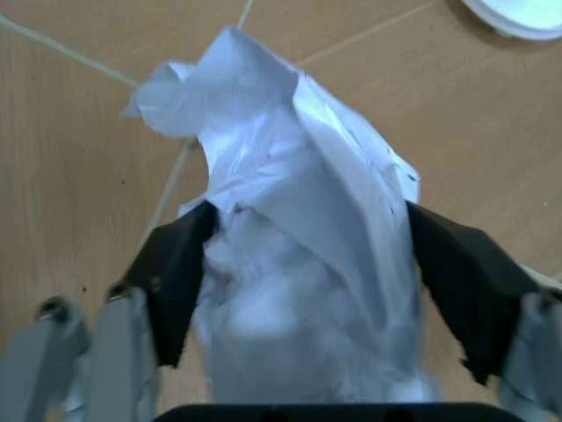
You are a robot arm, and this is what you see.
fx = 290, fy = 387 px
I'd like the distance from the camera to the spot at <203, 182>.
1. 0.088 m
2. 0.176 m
2
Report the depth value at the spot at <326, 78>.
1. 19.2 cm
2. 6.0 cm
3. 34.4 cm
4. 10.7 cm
1
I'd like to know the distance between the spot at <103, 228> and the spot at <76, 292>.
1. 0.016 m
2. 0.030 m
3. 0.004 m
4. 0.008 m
2
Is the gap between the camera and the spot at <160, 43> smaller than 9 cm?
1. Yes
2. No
2
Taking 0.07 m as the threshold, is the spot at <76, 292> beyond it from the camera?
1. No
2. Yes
2
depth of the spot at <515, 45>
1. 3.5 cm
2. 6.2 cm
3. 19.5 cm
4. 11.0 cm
3
